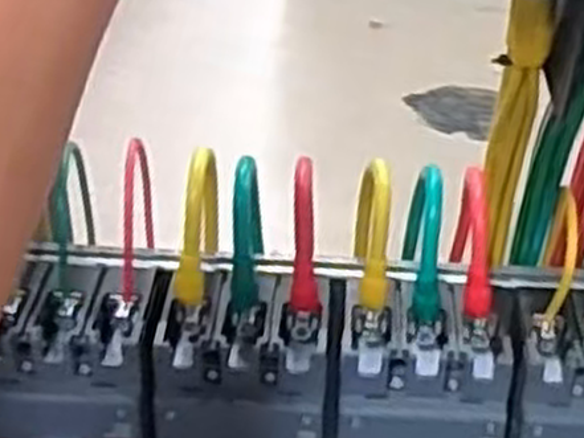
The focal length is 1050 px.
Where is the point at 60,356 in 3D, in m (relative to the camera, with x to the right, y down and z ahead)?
(-0.101, 0.061, 0.475)

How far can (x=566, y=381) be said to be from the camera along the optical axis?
46.1cm

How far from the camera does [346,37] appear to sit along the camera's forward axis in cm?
229.4

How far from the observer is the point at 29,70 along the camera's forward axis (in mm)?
239

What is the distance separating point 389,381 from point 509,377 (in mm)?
53

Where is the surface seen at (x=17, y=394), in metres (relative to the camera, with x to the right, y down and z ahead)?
(-0.119, 0.077, 0.472)

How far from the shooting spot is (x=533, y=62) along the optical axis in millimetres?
396

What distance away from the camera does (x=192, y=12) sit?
7.202 ft

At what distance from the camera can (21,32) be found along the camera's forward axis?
23.3cm

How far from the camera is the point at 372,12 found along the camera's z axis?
231.6 cm

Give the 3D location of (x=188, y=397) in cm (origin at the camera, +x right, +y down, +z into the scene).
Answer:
(-4.5, 7.9, 46.6)

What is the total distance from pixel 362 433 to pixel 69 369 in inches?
5.20

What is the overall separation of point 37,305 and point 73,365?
0.033 meters

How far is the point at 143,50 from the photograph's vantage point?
2161 millimetres

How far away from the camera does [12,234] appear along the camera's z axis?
247 mm
